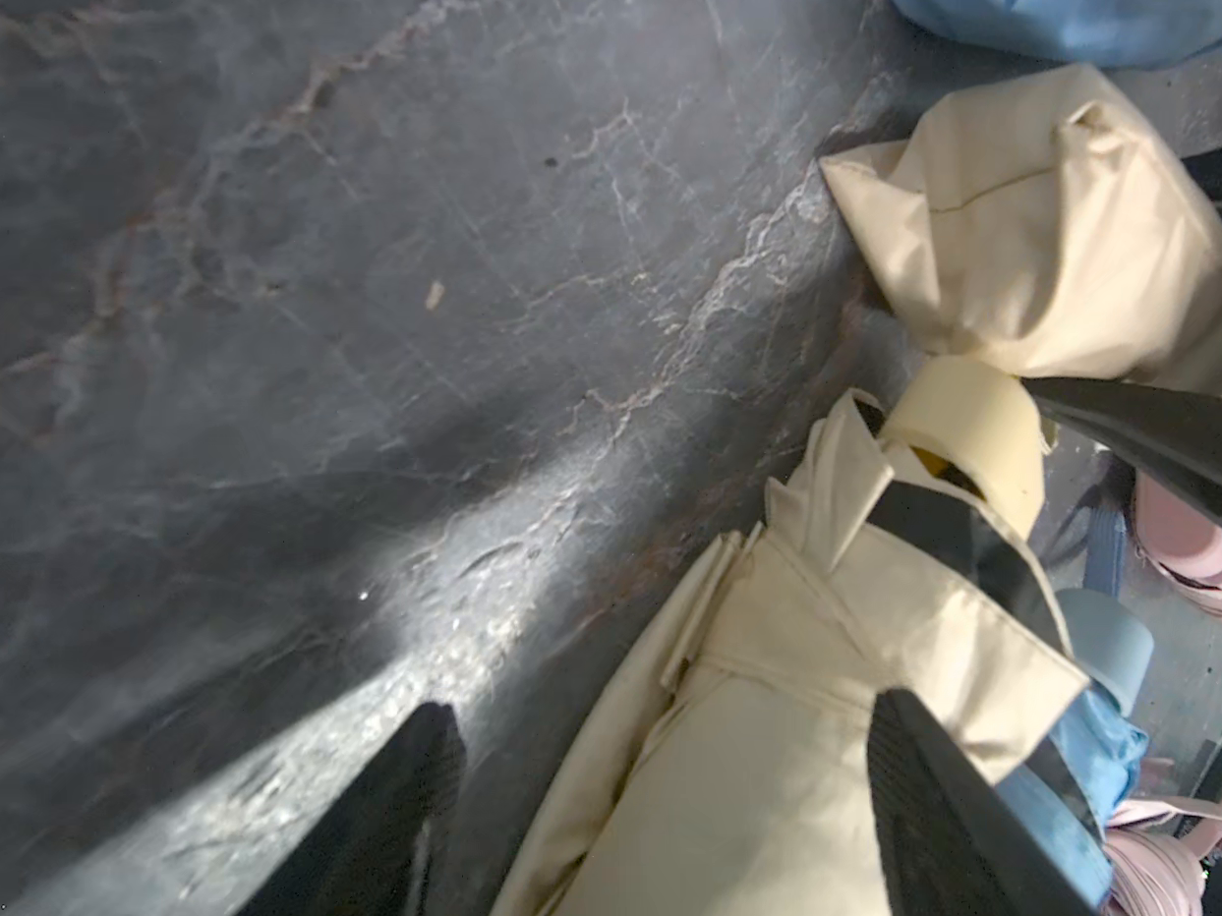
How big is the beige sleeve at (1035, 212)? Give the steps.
Physical size ≈ 7.4 cm
Edge pixels: (971, 88), (1121, 378)
Size in pixels = √((1121 − 971)² + (378 − 88)²) = 326 px
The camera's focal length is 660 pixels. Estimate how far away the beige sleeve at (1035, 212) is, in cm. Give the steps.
Distance = focal length × physical size ÷ size in pixels = 660 × 7.4 ÷ 326 = 15.0 cm
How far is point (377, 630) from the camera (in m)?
0.10
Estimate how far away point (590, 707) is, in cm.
12.9
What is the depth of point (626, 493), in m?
0.13
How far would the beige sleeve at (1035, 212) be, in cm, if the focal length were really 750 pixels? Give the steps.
Distance = focal length × physical size ÷ size in pixels = 750 × 7.4 ÷ 326 = 17.0 cm
